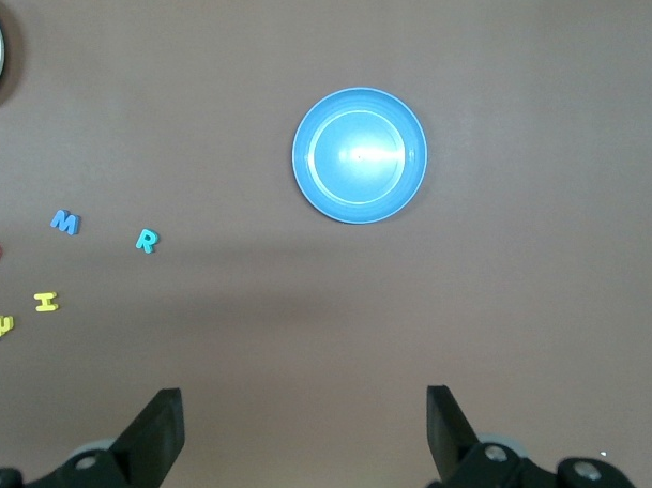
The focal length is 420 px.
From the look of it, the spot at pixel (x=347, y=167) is 62.7 centimeters from the camera.
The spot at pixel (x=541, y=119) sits 60.7 centimeters from the camera.
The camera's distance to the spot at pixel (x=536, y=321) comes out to 64.6 centimeters.
